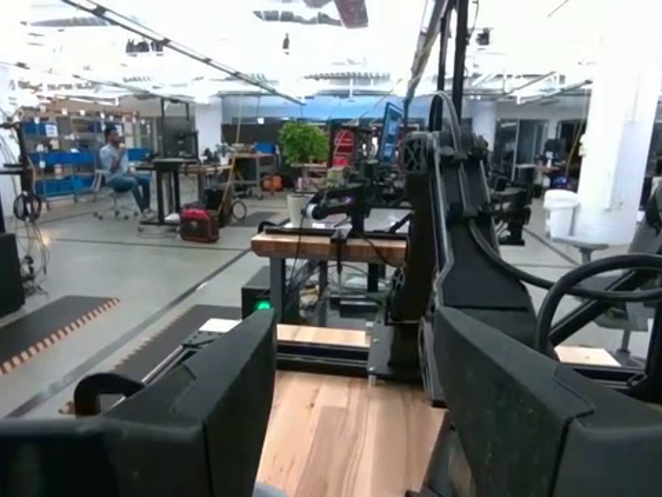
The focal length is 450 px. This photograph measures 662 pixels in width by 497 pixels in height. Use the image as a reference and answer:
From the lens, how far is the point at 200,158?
5609mm

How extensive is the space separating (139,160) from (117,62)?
1.157m

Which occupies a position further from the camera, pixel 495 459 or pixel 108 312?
pixel 108 312

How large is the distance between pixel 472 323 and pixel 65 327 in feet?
10.960

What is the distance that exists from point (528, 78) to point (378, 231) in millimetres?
4095

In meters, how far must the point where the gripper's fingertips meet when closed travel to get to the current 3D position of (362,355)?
0.664

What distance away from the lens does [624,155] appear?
14.550ft

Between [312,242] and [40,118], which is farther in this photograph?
[40,118]

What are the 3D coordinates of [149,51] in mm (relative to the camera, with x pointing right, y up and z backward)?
(-2147, 2325, -5218)

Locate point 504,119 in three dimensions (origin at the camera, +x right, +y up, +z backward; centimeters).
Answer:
(195.9, 146.1, -510.3)

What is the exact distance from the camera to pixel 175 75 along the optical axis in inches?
212.17

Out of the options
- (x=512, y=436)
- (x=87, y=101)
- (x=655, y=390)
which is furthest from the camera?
(x=87, y=101)

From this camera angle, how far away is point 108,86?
533.8 centimetres

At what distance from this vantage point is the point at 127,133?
5474 mm

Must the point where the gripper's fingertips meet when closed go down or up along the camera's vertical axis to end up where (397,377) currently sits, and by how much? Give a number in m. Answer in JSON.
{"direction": "down", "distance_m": 0.178}

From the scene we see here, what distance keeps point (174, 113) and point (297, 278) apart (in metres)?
4.187

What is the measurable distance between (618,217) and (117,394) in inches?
201.86

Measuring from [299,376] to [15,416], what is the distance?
1.928 metres

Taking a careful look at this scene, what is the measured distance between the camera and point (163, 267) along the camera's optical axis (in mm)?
4242

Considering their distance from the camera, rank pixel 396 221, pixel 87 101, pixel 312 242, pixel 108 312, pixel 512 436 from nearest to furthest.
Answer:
pixel 512 436, pixel 312 242, pixel 396 221, pixel 108 312, pixel 87 101

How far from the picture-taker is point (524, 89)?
16.364 feet

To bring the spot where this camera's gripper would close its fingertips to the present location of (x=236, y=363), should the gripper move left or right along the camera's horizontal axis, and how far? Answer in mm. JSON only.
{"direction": "left", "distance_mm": 23}

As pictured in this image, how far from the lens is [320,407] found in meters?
0.627

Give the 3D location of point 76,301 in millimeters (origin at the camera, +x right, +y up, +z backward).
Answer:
(-1950, -407, -3351)

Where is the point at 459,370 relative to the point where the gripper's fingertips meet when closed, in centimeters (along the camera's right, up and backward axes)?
(1.9, -0.5, 1.9)

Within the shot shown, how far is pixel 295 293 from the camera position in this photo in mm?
2211

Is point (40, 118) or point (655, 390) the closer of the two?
point (655, 390)
